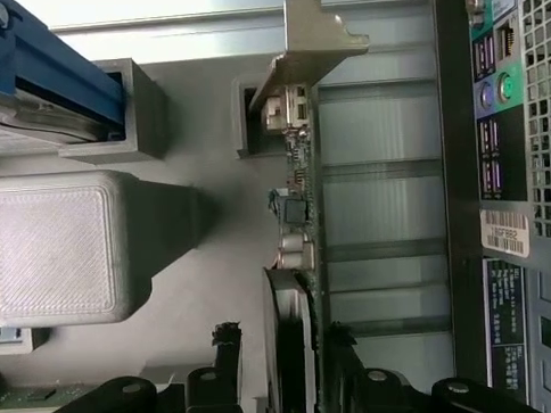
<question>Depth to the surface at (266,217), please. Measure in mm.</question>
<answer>222 mm.</answer>
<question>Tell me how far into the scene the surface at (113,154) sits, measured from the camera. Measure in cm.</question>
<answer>18.3 cm.</answer>
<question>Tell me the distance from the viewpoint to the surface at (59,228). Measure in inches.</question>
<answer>3.1 in.</answer>
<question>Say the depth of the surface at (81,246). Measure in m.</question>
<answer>0.079 m.</answer>
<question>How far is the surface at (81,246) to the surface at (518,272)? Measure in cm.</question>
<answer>19.9 cm.</answer>
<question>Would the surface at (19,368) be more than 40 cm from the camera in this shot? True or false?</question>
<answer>False.</answer>
